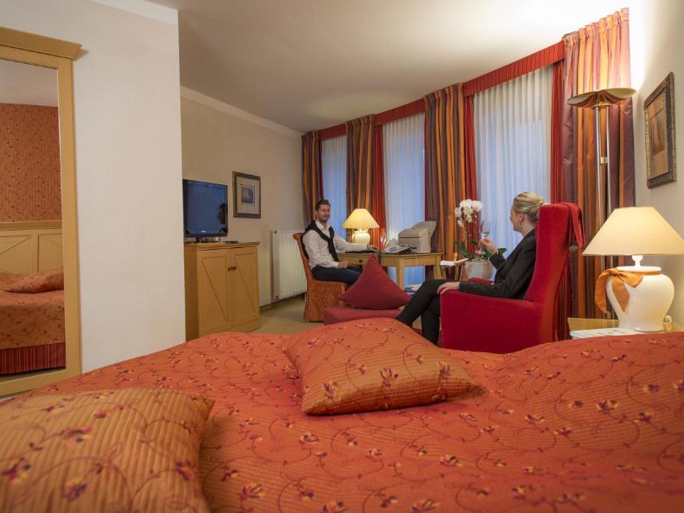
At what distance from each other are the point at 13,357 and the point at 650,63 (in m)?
4.40

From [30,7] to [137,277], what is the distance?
180 centimetres

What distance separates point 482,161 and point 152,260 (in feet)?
11.8

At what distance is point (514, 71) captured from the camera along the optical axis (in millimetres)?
4148

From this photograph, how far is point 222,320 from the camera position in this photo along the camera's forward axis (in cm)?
409

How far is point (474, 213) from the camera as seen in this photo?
4269mm

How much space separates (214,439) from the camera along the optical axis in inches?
36.3

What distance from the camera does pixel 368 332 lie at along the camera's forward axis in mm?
1364

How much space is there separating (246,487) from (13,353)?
2477 mm

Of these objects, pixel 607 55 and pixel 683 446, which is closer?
pixel 683 446

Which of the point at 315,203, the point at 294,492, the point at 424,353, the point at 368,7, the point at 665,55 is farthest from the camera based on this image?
the point at 315,203

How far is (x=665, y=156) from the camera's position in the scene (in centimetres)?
242

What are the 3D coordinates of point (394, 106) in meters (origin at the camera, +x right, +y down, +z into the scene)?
(0.68, -1.98, 5.43)

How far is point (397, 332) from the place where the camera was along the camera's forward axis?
1.38 m

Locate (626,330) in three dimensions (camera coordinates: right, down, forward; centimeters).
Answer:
(128, 33, 193)

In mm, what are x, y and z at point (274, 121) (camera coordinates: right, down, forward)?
(-982, -1959, 5928)

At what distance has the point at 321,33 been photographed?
11.2ft

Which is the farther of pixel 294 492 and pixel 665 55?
pixel 665 55

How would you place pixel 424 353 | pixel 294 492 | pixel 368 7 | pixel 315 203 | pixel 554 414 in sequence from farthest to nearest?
pixel 315 203, pixel 368 7, pixel 424 353, pixel 554 414, pixel 294 492

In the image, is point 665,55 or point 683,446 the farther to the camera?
point 665,55

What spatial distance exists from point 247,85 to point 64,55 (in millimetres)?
2193

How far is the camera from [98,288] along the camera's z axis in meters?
2.70

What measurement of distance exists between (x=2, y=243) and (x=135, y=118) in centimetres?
116
